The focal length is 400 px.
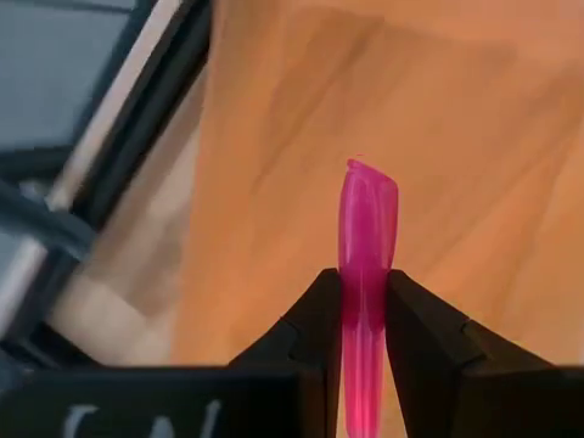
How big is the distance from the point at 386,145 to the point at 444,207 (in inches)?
1.95

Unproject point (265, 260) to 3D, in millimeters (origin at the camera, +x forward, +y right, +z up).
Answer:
(255, -16, -27)

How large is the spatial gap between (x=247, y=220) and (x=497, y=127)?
0.155m

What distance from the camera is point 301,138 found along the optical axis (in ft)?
0.757

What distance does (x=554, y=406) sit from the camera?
3.4cm

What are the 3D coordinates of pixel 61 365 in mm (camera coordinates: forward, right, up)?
(296, -164, -105)

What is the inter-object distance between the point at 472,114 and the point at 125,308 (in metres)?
0.259

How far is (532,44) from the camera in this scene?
0.629 ft

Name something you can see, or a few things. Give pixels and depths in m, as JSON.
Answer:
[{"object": "pink marker", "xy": [369, 231], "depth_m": 0.094}]

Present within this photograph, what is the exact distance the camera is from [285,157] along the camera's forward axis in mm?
235

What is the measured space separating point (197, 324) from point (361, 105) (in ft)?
0.596

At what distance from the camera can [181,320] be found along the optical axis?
0.921 feet

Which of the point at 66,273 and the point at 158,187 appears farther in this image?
the point at 66,273

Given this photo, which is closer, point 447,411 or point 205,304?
point 447,411

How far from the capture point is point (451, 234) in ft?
0.736

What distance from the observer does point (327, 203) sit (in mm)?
236

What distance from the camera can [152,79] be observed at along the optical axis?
227 millimetres

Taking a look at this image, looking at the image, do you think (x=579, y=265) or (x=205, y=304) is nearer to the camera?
(x=579, y=265)
